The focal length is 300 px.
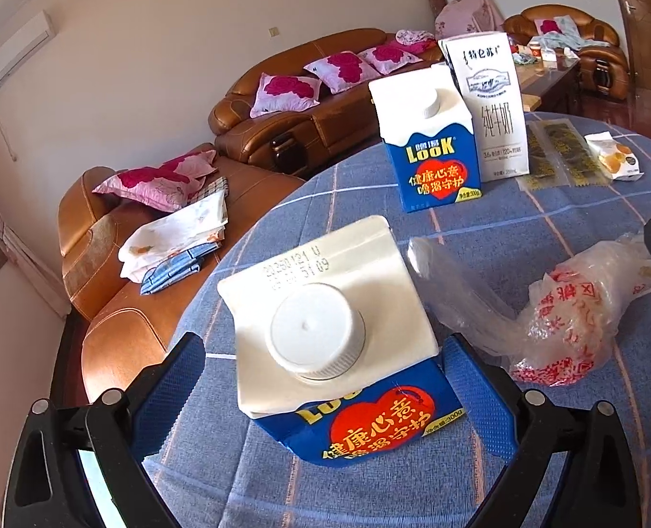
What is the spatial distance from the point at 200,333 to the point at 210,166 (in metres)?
1.59

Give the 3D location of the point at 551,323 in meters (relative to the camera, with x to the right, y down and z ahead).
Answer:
(0.088, 0.024, 0.089)

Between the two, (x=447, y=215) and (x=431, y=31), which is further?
(x=431, y=31)

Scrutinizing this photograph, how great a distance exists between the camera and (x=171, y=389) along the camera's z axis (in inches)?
3.16

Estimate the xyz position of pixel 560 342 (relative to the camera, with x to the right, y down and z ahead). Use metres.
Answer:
(0.092, 0.032, 0.086)

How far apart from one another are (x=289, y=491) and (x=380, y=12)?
12.436 ft

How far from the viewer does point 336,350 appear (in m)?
0.08

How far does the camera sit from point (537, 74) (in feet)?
2.90

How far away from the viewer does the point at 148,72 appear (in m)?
1.68

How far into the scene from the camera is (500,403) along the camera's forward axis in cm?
6.3

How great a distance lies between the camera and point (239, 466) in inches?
5.13

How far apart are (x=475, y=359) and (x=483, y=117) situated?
200mm

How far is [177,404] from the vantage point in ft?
0.27

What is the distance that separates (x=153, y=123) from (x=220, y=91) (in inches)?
24.68

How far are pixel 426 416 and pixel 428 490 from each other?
0.135ft

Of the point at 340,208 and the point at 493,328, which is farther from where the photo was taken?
the point at 340,208

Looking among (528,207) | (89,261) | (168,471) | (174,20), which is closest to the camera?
(168,471)

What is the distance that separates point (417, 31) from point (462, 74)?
2822 millimetres

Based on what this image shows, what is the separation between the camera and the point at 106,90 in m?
1.54

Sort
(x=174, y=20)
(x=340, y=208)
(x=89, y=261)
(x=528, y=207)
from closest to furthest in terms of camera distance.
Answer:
1. (x=528, y=207)
2. (x=340, y=208)
3. (x=89, y=261)
4. (x=174, y=20)

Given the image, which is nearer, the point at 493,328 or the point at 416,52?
the point at 493,328

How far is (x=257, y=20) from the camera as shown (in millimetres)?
1921

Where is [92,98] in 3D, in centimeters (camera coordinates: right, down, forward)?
(-183.0, -128.0, 149.9)
